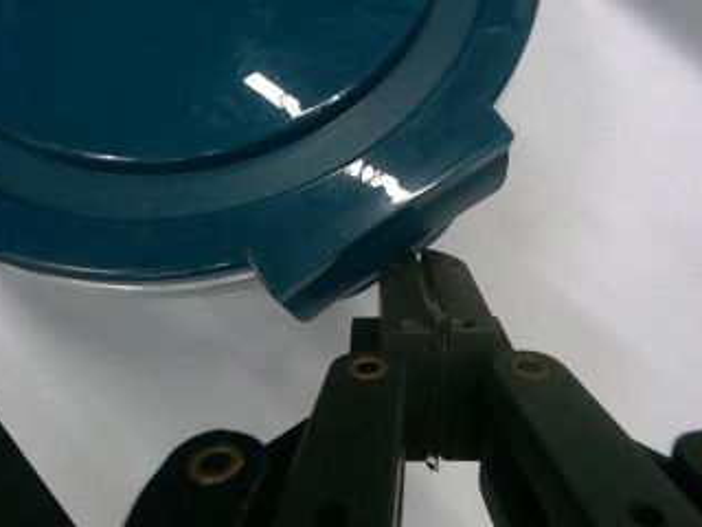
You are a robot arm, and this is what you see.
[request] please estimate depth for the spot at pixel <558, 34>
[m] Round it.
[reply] 0.17 m.
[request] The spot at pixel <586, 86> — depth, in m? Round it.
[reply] 0.17 m.
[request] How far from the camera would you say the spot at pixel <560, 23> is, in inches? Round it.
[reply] 7 in.
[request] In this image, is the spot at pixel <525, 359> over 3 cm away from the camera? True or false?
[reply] True.
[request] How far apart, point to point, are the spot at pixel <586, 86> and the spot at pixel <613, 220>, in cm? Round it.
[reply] 5 cm.
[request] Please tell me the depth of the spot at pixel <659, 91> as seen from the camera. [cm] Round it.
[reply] 16 cm.
